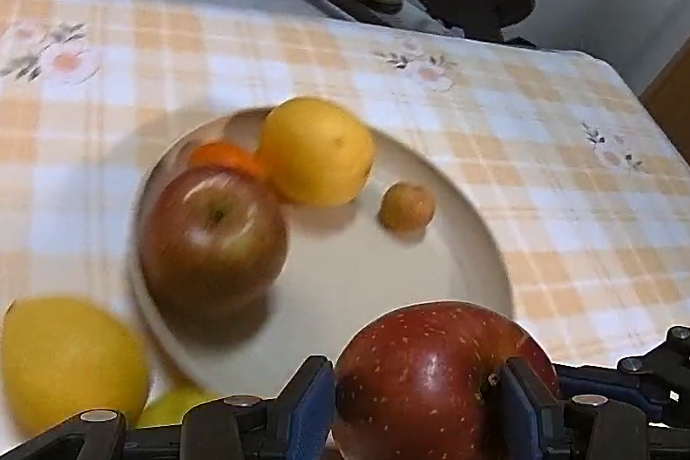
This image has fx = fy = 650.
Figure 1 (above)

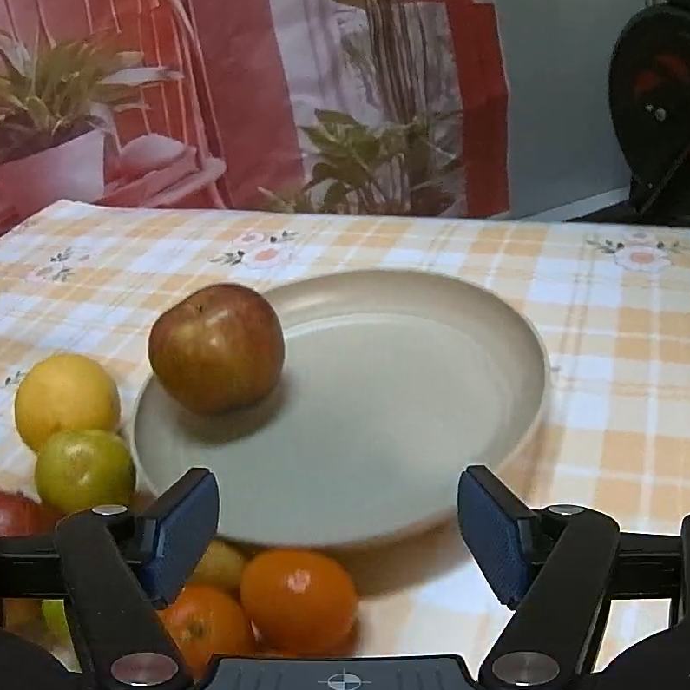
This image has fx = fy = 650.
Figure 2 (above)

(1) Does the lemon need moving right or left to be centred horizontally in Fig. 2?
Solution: Right
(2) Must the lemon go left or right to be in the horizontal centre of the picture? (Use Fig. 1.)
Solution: Right
